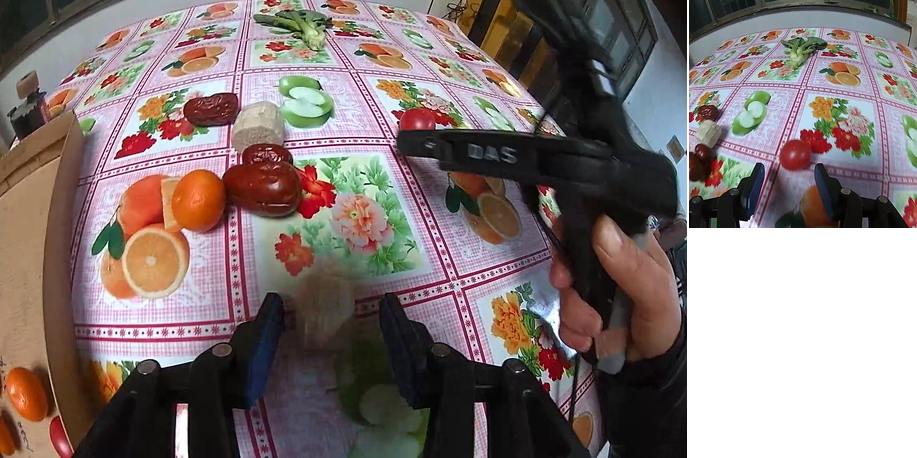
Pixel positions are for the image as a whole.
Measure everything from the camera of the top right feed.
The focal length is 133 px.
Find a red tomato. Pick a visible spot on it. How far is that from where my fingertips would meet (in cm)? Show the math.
Where the fingertips would meet: pixel (789, 168), depth ≈ 12.9 cm
Red tomato: pixel (795, 154), depth ≈ 12.0 cm
Ahead = object depth - fingertip depth = 12.0 - 12.9 = -0.9 cm
Right of the fingertips ≈ 0.5 cm
Down from the fingertips ≈ -1.6 cm
Distance = √(ahead² + right² + down²) = √((-0.9)² + 0.5² + (-1.6)²) = 1.9 cm
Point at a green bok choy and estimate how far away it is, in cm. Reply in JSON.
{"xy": [800, 48], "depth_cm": 25.1}
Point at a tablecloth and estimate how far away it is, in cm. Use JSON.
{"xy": [882, 113], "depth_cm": 15.6}
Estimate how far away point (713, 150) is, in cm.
16.4
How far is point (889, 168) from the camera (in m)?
0.114
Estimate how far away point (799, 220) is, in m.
0.106
